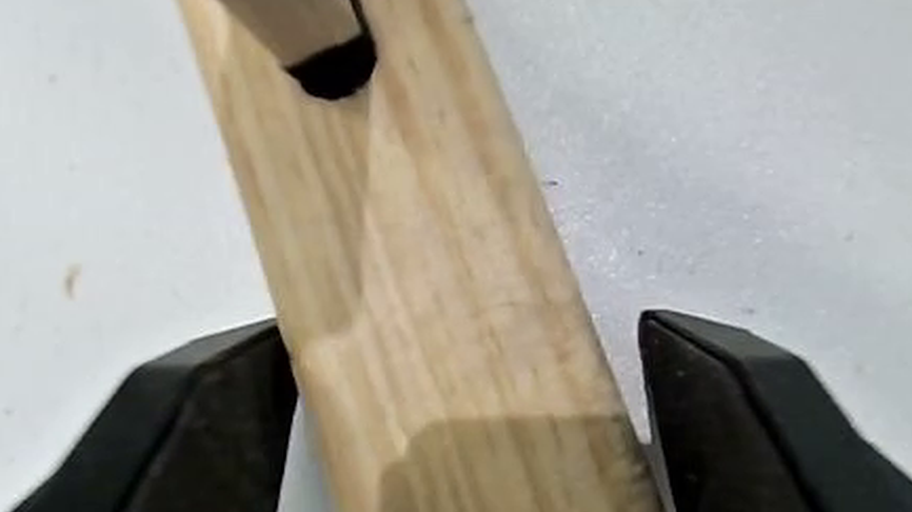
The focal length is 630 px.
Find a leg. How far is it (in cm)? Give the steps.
Pixel: (447, 380)
Edge pixels: (292, 356), (572, 270)
Size in pixels = sqrt((572 - 292)^2 + (356 - 270)^2) = 293 px
True size ≈ 4.1 cm
Distance from the camera = focal length * true size / size in pixels = 630 * 4.1 / 293 = 8.8 cm
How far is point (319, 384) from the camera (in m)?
0.087
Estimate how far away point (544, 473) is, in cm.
8.2
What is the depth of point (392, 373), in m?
0.086
